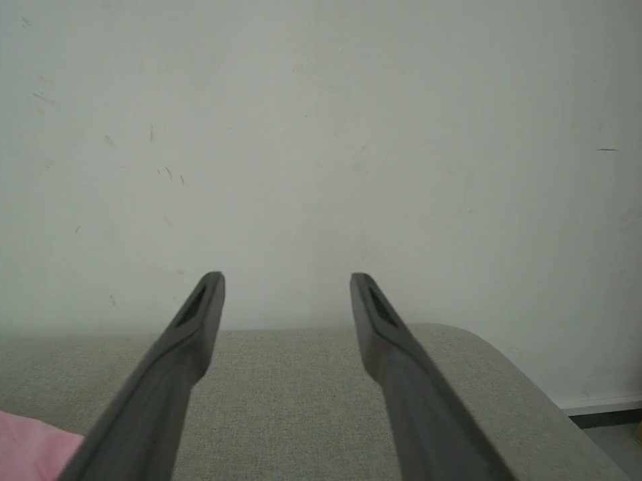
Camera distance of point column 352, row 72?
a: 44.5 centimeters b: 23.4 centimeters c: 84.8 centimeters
a
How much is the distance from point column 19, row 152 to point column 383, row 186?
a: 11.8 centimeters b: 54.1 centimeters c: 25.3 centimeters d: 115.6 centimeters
b
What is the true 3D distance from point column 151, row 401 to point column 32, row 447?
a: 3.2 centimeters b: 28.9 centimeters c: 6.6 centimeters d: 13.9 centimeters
b
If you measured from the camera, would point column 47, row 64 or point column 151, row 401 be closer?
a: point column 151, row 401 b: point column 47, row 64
a
